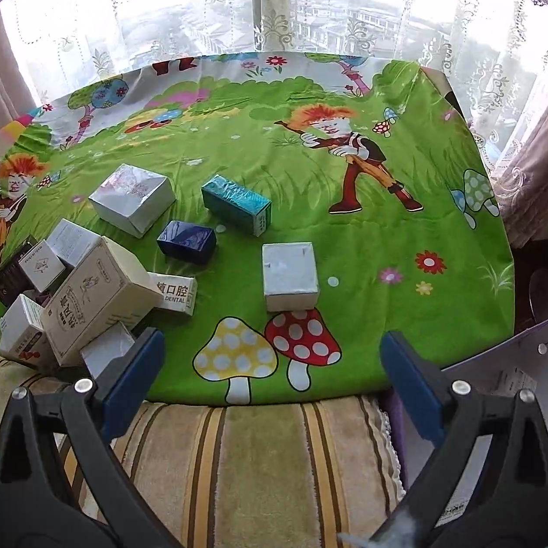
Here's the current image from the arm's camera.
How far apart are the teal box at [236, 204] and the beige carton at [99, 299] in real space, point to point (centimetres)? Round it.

approx 14cm

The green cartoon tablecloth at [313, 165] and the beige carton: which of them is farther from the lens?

That would be the green cartoon tablecloth.

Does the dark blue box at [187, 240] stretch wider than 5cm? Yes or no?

No

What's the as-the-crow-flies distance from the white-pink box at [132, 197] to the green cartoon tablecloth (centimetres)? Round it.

~21cm

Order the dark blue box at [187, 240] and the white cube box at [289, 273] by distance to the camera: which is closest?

Looks like the white cube box.

